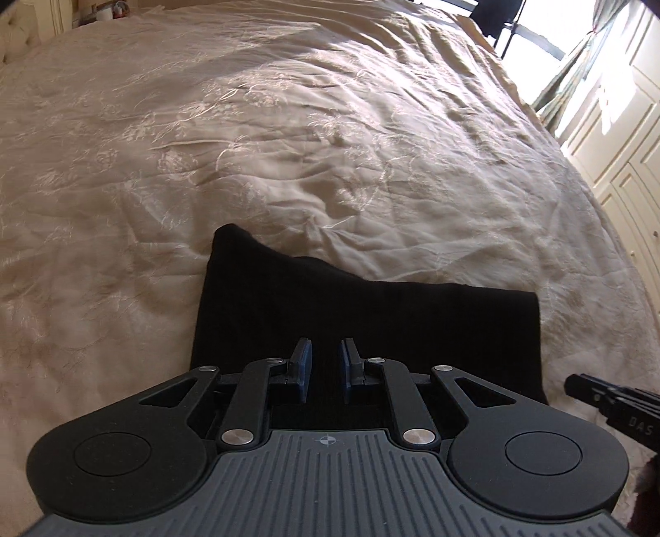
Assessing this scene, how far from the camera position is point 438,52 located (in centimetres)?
71.0

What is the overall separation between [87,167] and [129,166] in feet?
0.273

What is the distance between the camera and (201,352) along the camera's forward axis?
0.744 ft

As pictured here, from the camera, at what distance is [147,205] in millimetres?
293

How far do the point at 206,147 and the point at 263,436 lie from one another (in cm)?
37.9

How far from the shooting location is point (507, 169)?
0.452 metres

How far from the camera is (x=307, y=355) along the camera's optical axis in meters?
0.120

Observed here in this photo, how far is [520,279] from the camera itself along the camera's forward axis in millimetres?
320

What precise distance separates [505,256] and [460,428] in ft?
1.087

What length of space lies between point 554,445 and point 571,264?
44.4 cm

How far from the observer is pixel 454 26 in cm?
79.2

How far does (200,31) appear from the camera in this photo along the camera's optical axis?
25.66 inches

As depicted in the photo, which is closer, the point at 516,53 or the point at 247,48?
the point at 247,48

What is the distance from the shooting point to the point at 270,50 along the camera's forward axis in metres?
0.580

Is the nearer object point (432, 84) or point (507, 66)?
point (432, 84)

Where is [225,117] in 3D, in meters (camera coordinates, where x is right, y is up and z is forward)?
(-0.151, 0.232, 0.391)

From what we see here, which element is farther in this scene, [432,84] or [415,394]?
[432,84]

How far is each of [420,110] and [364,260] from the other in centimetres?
38.3

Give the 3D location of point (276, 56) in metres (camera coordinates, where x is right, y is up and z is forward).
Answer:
(-0.118, 0.499, 0.562)

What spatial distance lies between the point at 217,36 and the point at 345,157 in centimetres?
66.7

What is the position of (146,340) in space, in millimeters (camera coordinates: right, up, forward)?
(-159, -56, 231)

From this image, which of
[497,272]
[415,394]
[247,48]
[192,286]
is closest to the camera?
[415,394]

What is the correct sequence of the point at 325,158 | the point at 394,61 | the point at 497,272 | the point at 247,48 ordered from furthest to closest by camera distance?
1. the point at 394,61
2. the point at 247,48
3. the point at 325,158
4. the point at 497,272
